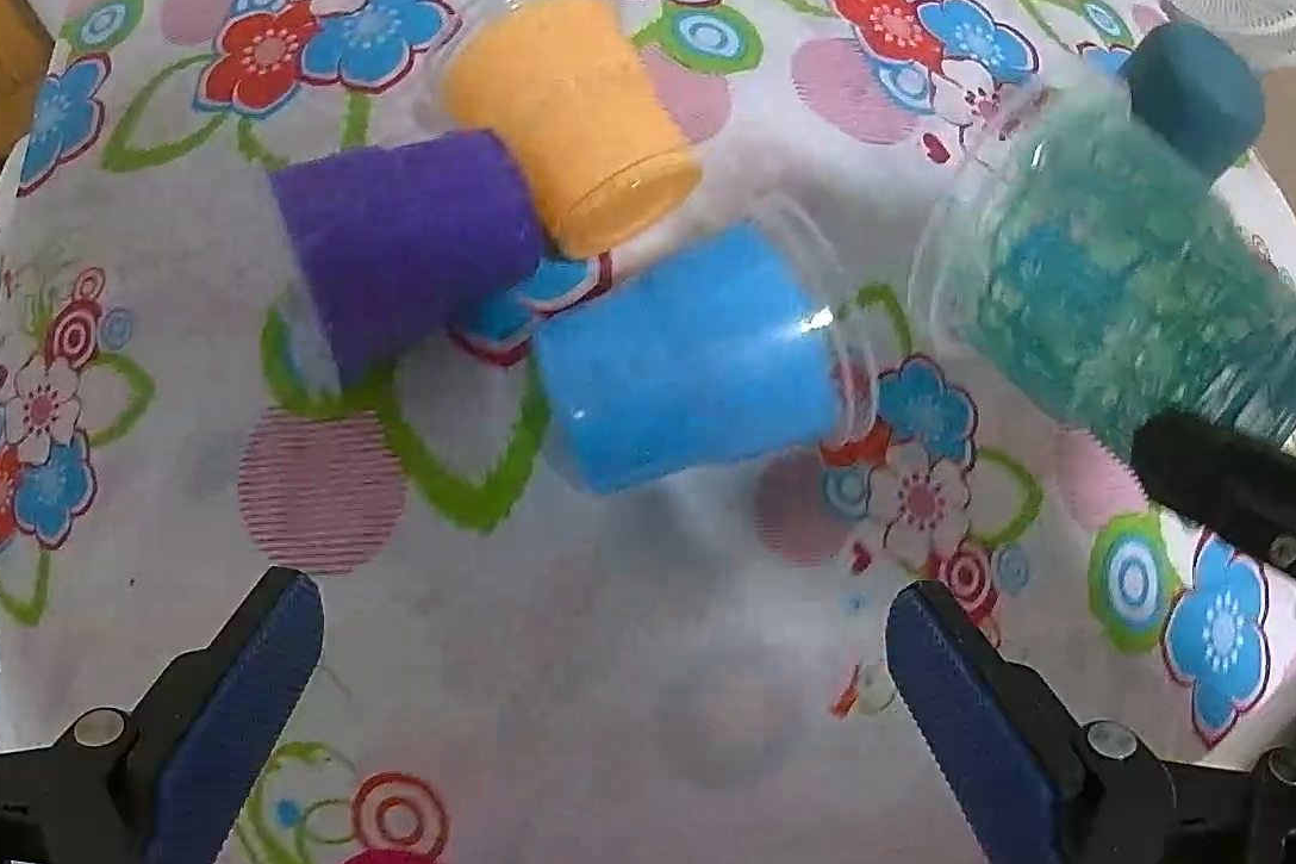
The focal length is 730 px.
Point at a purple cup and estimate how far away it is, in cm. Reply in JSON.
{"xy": [402, 248], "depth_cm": 19.0}
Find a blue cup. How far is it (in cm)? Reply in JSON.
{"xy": [689, 361], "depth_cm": 18.0}
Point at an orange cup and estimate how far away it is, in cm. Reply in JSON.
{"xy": [575, 125], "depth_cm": 21.2}
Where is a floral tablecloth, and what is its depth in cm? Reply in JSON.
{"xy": [592, 635], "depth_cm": 21.0}
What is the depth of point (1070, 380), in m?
0.116
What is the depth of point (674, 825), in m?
0.190
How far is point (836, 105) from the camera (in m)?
0.289
